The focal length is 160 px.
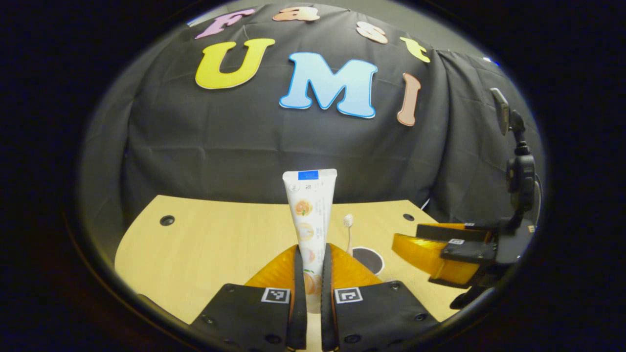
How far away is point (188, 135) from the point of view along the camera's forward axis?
1.448 feet

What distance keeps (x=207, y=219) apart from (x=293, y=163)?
38.0 cm

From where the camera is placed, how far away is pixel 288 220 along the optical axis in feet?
1.55

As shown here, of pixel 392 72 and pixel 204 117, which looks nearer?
pixel 204 117

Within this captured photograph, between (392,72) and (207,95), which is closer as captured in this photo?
(207,95)

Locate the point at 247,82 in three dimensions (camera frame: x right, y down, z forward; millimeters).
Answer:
(-244, -410, 431)

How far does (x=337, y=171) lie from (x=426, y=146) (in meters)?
0.56

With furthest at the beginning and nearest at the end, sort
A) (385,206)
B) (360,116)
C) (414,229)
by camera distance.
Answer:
(385,206), (360,116), (414,229)

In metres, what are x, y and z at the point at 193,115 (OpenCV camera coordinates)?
(-0.461, -0.288, 0.419)

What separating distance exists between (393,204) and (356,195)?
0.689 ft

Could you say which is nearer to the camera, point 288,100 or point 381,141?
point 288,100

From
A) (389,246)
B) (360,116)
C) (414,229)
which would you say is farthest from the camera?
(360,116)

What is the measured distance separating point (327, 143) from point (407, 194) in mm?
575

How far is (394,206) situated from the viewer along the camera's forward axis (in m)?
0.68

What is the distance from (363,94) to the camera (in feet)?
1.75

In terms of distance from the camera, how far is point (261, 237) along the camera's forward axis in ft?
1.22

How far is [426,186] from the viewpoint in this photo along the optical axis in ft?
2.62

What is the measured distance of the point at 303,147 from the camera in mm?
570

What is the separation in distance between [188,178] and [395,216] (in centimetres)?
89.5

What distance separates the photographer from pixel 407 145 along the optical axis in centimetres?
65.7

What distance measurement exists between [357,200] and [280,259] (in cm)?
64.9

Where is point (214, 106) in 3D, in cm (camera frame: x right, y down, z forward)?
(-36.6, -31.4, 43.4)

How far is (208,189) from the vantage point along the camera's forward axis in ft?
1.77
